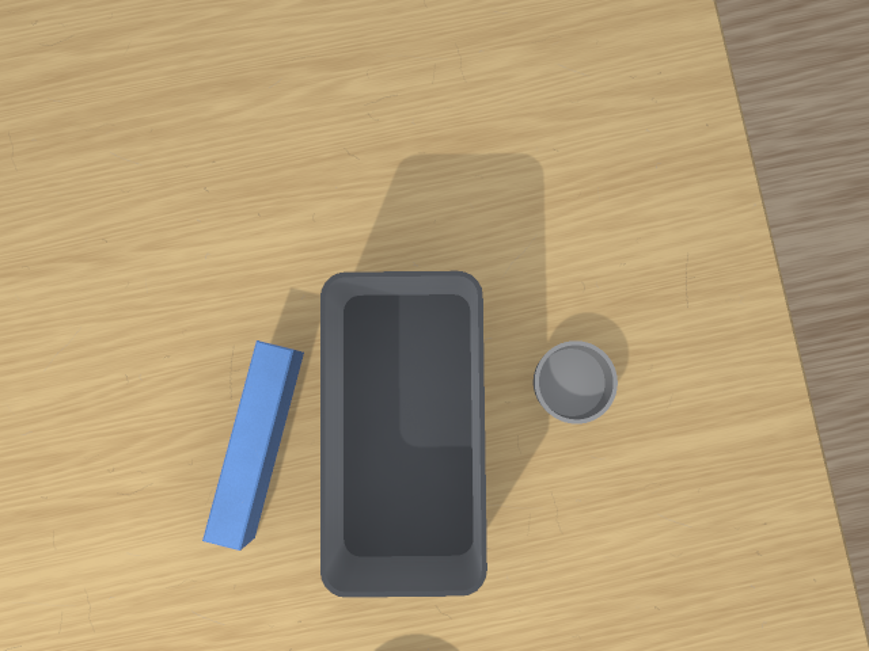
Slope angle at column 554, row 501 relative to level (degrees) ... 0
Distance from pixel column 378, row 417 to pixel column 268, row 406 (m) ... 0.051
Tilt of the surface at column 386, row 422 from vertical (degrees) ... 90
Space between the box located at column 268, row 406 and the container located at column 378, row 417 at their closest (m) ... 0.016
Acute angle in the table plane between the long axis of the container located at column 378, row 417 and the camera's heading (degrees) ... 2
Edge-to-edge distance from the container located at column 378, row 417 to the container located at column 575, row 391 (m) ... 0.024
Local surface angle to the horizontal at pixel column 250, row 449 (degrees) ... 0
